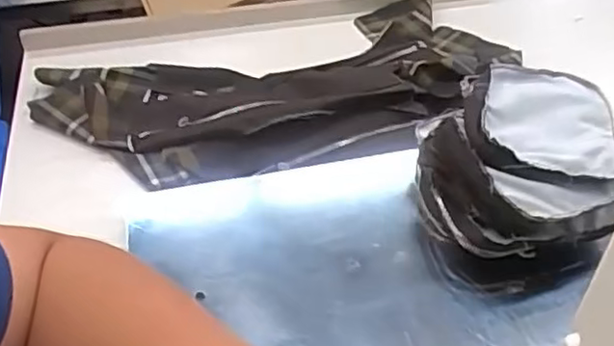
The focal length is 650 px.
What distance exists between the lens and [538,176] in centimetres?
47.9

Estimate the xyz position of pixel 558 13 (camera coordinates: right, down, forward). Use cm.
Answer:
(33.2, -21.0, 84.7)

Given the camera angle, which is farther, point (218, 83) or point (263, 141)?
point (218, 83)

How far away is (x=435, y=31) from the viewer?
0.811m

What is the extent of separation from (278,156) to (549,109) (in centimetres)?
24.3

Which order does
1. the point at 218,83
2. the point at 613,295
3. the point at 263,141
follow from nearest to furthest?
1. the point at 613,295
2. the point at 263,141
3. the point at 218,83

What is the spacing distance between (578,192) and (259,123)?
0.288 m

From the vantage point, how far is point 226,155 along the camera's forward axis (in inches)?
23.95

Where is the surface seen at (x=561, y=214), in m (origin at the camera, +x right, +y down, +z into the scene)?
(0.186, 0.030, 0.473)

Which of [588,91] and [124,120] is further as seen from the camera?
[124,120]

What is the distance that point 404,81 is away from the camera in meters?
0.687

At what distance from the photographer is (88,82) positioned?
0.671m

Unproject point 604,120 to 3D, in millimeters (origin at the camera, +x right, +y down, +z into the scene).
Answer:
(243, -42, 524)

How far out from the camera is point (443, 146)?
1.699ft

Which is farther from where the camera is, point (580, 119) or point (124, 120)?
point (124, 120)

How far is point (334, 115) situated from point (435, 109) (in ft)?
0.329

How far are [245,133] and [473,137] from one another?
22.2 cm

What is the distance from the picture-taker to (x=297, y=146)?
613mm

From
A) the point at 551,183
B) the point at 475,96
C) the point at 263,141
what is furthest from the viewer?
the point at 263,141

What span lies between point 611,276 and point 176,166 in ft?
1.388

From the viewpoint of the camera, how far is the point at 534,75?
1.875 ft

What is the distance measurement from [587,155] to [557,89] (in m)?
0.092

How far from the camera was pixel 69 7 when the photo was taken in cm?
105.7
